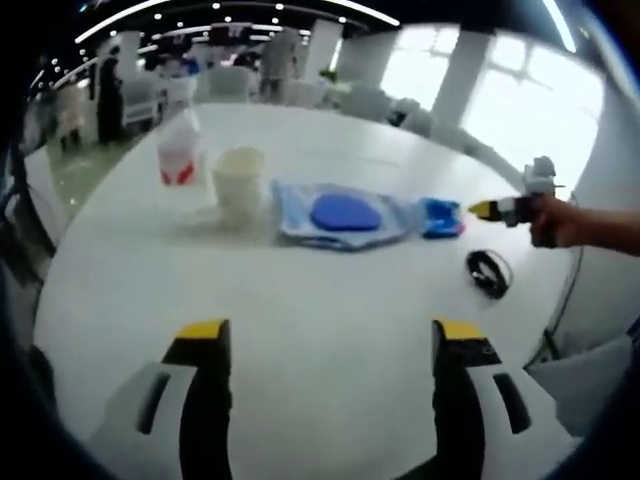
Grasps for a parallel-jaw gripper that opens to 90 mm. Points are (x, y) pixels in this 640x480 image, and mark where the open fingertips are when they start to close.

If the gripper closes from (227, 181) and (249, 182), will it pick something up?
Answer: No

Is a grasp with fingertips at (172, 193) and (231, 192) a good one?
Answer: No

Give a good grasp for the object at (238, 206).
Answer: [[206, 181], [271, 179]]

